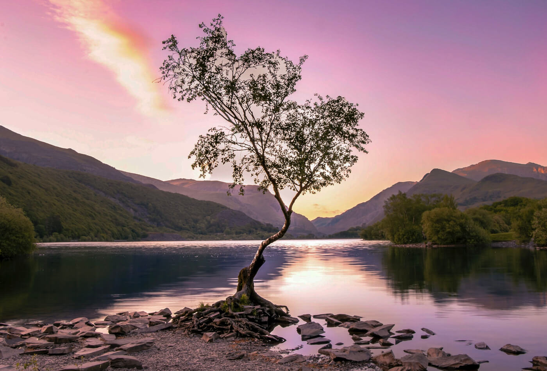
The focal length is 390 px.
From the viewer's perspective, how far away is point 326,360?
1636 cm

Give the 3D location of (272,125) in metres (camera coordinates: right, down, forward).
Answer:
(-0.04, -4.32, 28.25)

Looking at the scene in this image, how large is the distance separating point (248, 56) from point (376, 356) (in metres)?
20.4

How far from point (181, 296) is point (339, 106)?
2281cm

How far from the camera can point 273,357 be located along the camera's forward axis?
55.4 ft

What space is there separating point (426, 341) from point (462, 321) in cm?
656

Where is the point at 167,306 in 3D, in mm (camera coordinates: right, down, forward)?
(-8590, 9824, 31969)

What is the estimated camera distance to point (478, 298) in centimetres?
3394

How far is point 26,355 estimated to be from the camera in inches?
672

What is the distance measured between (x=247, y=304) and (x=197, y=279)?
100.0 ft

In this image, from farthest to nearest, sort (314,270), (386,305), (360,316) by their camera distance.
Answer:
(314,270)
(386,305)
(360,316)

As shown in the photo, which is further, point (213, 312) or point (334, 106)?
point (334, 106)

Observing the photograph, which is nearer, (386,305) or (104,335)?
(104,335)

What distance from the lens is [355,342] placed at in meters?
19.7

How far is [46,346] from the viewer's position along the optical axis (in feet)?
58.4

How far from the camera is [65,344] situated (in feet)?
62.1

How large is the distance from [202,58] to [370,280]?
116 ft

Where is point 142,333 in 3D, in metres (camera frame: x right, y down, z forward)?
(-7.23, 8.13, 21.70)

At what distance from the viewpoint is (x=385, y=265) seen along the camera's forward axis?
73.4 meters

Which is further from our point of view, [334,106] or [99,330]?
[334,106]

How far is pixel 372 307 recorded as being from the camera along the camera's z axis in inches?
1232

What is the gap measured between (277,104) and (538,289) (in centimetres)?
3215

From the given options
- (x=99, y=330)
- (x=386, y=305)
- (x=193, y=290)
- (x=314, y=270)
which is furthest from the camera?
(x=314, y=270)
